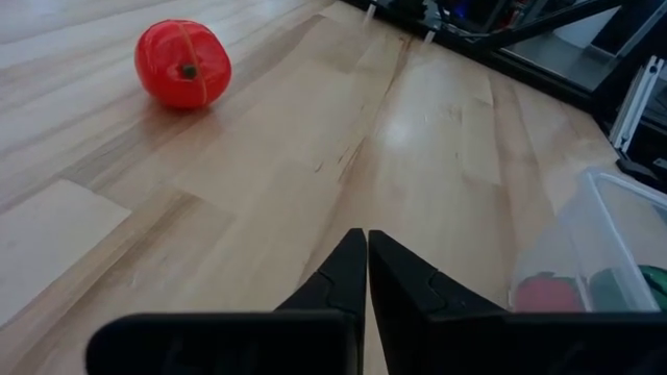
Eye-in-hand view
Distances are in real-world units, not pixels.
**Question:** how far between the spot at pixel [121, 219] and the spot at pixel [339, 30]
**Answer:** The distance is about 39.5 cm.

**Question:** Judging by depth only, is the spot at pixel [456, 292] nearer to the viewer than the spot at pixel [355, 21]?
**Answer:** Yes.

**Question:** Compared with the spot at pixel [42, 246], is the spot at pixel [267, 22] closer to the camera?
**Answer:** No.

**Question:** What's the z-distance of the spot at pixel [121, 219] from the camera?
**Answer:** Maybe 16.9 cm.

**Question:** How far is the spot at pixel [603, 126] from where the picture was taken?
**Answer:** Maybe 53.3 cm.

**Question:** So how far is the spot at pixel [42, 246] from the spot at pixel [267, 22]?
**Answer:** That's roughly 35.2 cm.

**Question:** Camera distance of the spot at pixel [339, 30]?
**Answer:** About 46.5 cm from the camera.

